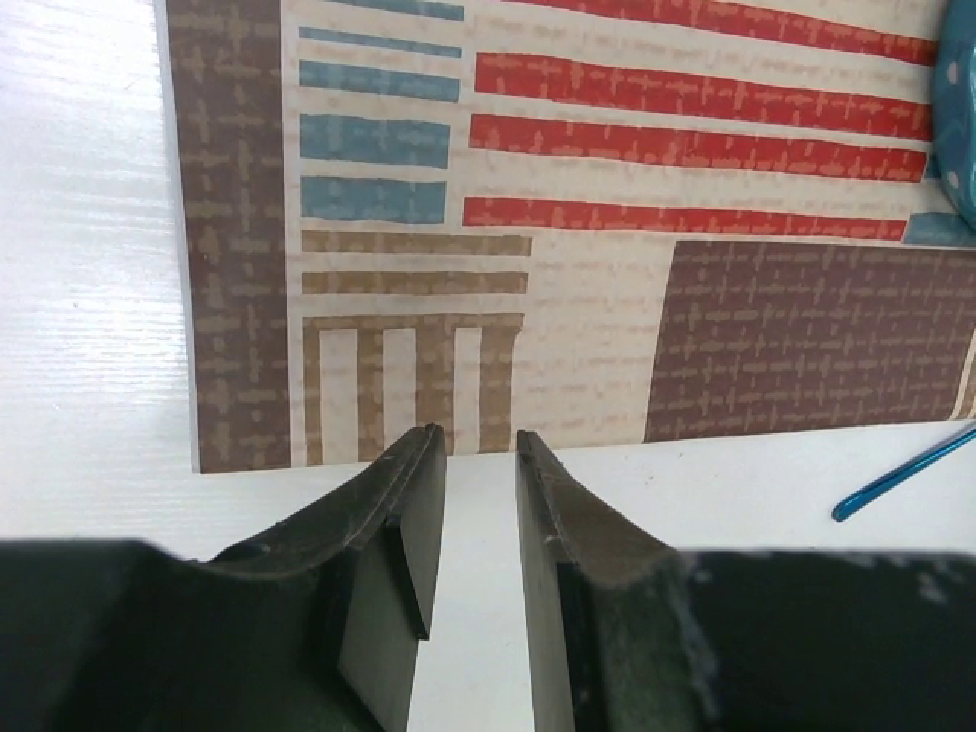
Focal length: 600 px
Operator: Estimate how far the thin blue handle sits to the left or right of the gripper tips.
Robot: 0.20 m to the right
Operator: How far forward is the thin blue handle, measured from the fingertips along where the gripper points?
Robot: about 0.07 m
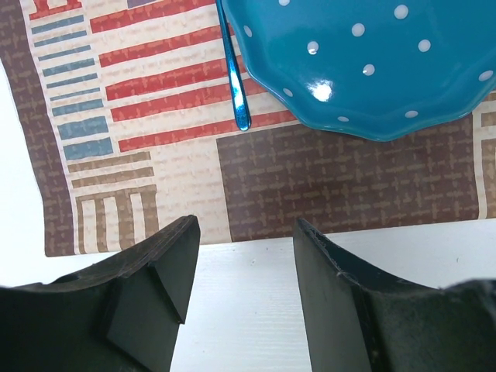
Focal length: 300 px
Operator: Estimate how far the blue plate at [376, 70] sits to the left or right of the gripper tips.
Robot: 0.09 m to the right
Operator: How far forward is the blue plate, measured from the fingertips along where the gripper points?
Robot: about 0.11 m
